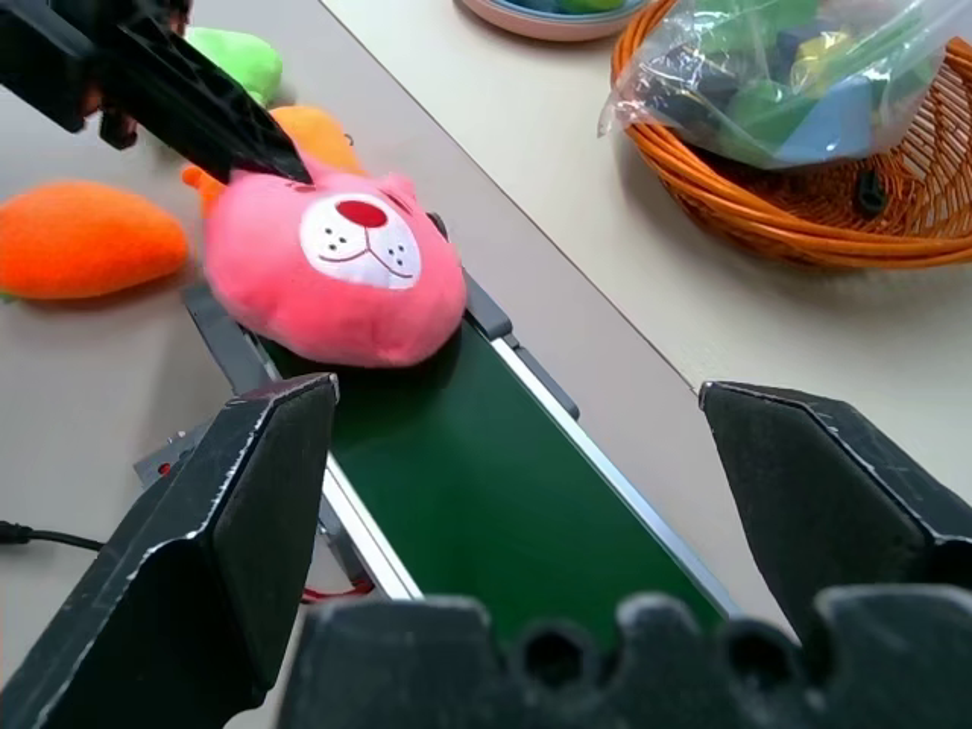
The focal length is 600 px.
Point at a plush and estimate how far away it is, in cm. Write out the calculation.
Location: (331, 266)
Endpoints: (205, 233), (465, 293)
Size in pixels = sqrt((465 - 205)^2 + (293 - 233)^2) = 267 px
Real size ≈ 9.4 cm
Depth = focal length * real size / size in pixels = 600 * 9.4 / 267 = 21.1 cm
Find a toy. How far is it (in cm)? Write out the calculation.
Location: (79, 239)
Endpoints: (94, 183), (94, 295)
Size in pixels = 295 - 183 = 112 px
Real size ≈ 5.8 cm
Depth = focal length * real size / size in pixels = 600 * 5.8 / 112 = 31.1 cm
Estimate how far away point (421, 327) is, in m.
0.217
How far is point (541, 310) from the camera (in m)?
0.353
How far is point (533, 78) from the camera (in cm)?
48.4
